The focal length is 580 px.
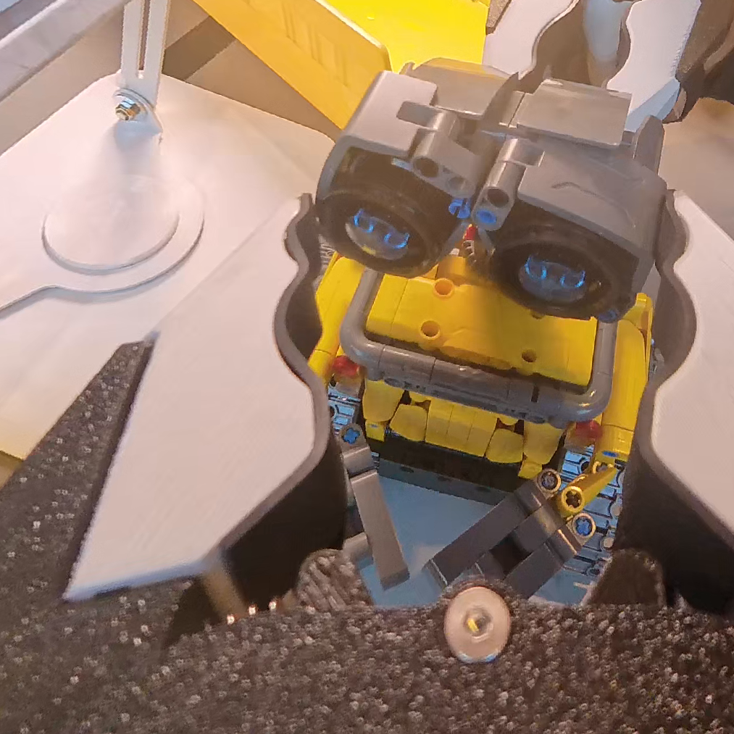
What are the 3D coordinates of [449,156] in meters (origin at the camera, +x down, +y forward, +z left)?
(-0.045, 0.119, -0.017)

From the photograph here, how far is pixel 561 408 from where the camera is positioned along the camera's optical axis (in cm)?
17.2

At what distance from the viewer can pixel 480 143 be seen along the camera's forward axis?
127 millimetres

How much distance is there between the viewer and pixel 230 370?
91 millimetres

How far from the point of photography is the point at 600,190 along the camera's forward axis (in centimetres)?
11.6

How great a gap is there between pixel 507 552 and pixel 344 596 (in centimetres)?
12.5

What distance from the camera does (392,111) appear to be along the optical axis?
125 mm

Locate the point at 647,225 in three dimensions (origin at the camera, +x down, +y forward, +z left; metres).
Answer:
(-0.030, 0.115, -0.061)

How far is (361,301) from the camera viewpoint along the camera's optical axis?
19.0 cm

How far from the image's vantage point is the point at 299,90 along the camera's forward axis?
1.256 ft

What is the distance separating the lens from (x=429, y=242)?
0.13 m

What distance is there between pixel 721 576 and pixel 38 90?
1.473 feet

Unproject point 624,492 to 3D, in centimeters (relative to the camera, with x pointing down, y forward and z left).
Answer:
(1.7, 8.1, -3.6)

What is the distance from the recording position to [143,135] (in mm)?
364
